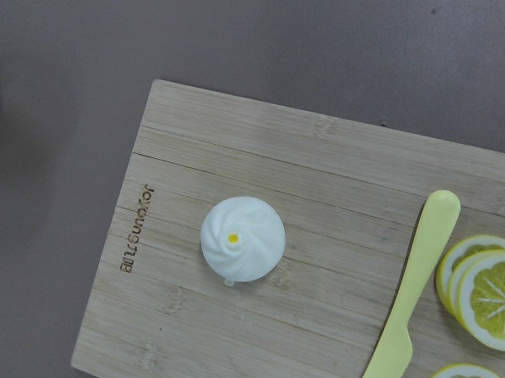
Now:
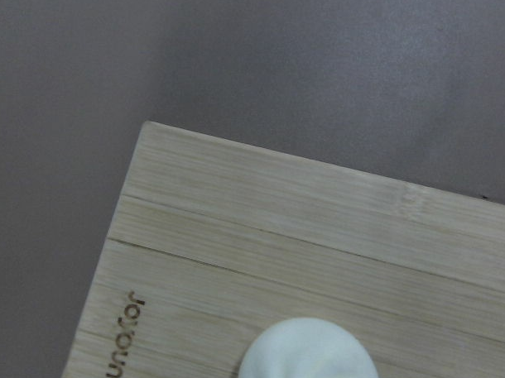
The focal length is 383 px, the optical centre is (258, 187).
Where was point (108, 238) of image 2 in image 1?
[133, 152]
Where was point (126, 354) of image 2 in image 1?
[143, 220]
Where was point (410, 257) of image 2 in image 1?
[317, 163]
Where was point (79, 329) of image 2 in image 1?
[117, 205]
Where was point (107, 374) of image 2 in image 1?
[132, 231]
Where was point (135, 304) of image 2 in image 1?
[148, 191]
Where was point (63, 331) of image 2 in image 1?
[109, 211]
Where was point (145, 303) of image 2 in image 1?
[154, 190]
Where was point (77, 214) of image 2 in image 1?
[116, 141]
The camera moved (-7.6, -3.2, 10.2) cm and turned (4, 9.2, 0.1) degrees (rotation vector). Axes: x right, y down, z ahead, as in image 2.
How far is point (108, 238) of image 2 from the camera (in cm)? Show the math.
Match in image 1: (133, 152)
Lens distortion: small
With the camera's turn undone = (133, 152) rotated by (-4, -9.2, -0.1) degrees = (61, 178)
Parallax in y = 178 - 238 = -60 px
Pixels from centre = 178 - 187 = -9 px
Depth = (focal length * move down - pixels from centre * move ahead) / parallax = (383 * (-3.2) - (-9) * 10.2) / (-60) = (-1225.6 - (-91.8)) / (-60) = -1133.8 / (-60) = 18.9 cm
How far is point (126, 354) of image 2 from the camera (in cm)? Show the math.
Match in image 1: (143, 220)
Lens distortion: small
With the camera's turn undone = (143, 220) rotated by (-4, -9.2, -0.1) degrees = (71, 251)
Parallax in y = 251 - 354 = -103 px
Pixels from centre = 251 - 187 = 64 px
Depth = (focal length * move down - pixels from centre * move ahead) / parallax = (383 * (-3.2) - 64 * 10.2) / (-103) = (-1225.6 - 652.8) / (-103) = -1878.4 / (-103) = 18.2 cm
